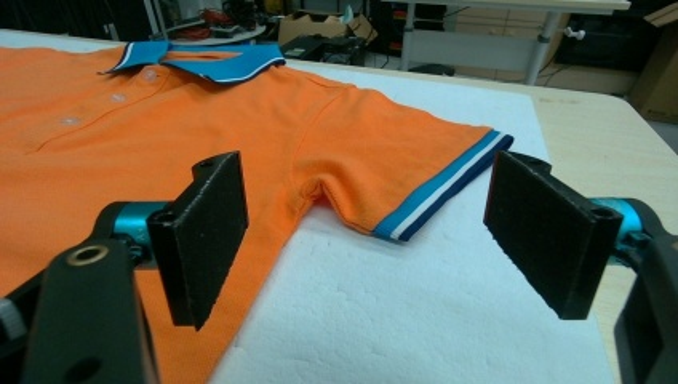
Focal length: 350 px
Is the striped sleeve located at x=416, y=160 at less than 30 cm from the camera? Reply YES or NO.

YES

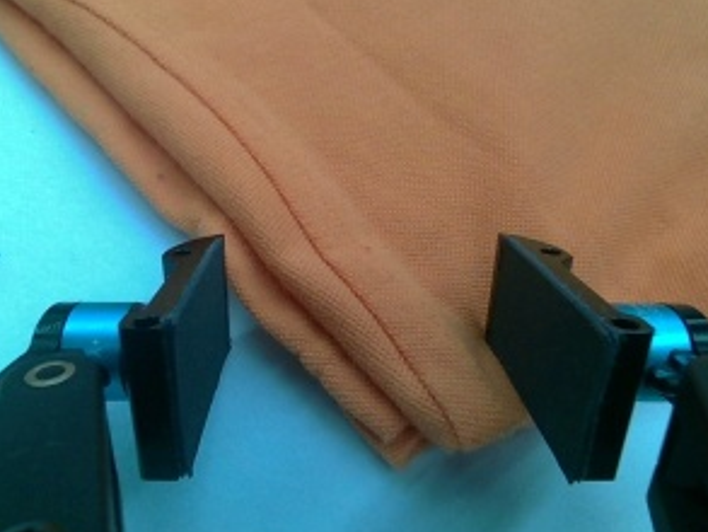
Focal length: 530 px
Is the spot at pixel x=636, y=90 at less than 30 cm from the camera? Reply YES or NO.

YES

